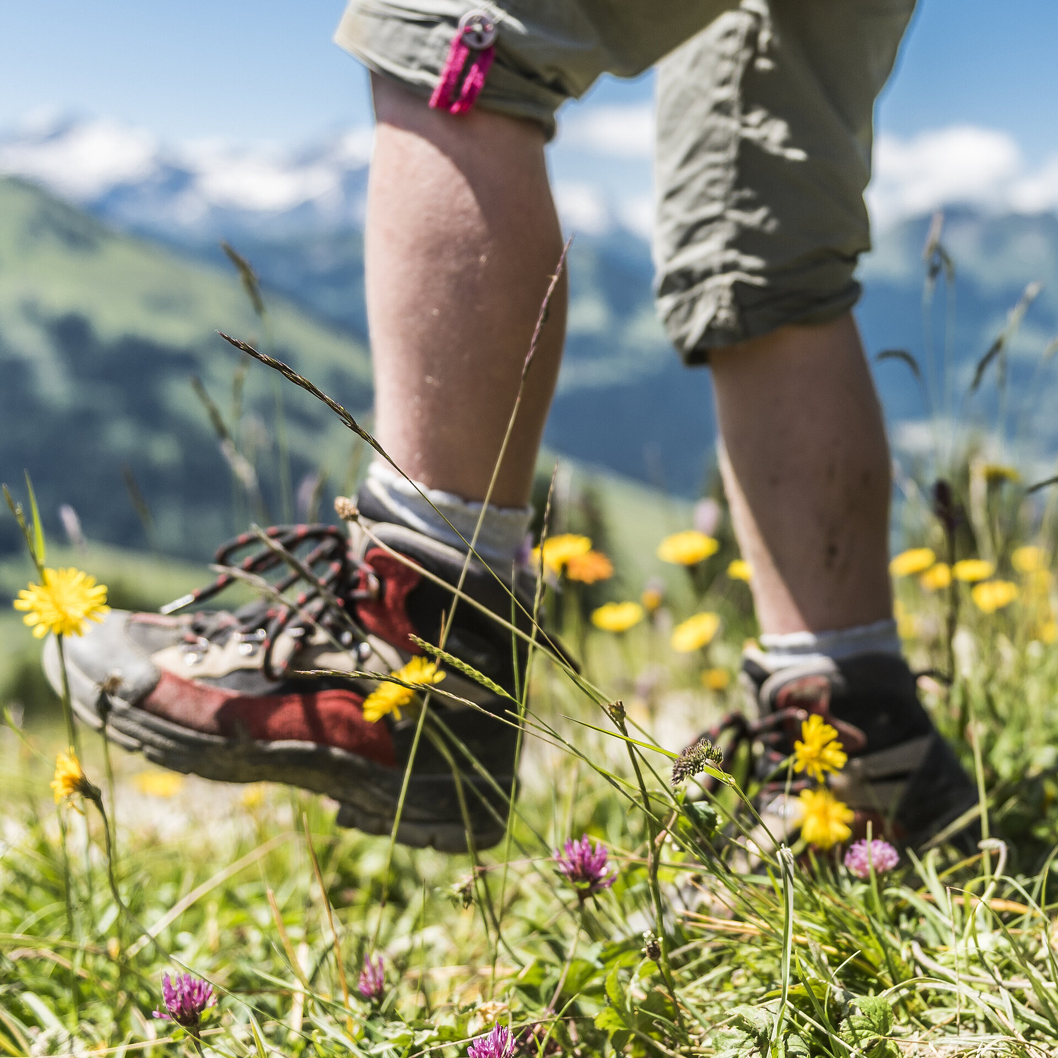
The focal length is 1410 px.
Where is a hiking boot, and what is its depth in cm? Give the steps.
Position in the image: (319, 716)
Endpoints: (49, 648), (510, 703)
Apparent size = √((510 - 49)² + (703 - 648)²) = 464 px
Physical size ≈ 28.0 cm
Distance from the camera = focal length × physical size / apparent size = 1410 × 28.0 / 464 = 85.1 cm
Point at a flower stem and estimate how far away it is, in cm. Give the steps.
Position in the image: (652, 872)
Endpoints: (620, 713), (680, 1027)
Apparent size = √((680 - 620)² + (1027 - 713)²) = 320 px
Physical size ≈ 15.2 cm
Distance from the camera = focal length × physical size / apparent size = 1410 × 15.2 / 320 = 67.0 cm
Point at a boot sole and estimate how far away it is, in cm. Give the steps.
Position in the image: (301, 770)
Endpoints: (53, 687), (503, 831)
Apparent size = √((503 - 53)² + (831 - 687)²) = 472 px
Physical size ≈ 28.4 cm
Distance from the camera = focal length × physical size / apparent size = 1410 × 28.4 / 472 = 84.8 cm
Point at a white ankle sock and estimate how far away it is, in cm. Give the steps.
Position in the image: (453, 509)
Endpoints: (364, 484), (521, 543)
Apparent size = √((521 - 364)² + (543 - 484)²) = 168 px
Physical size ≈ 9.8 cm
Distance from the camera = focal length × physical size / apparent size = 1410 × 9.8 / 168 = 82.3 cm
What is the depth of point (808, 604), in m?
0.882
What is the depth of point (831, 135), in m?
0.891
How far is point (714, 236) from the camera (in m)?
0.900
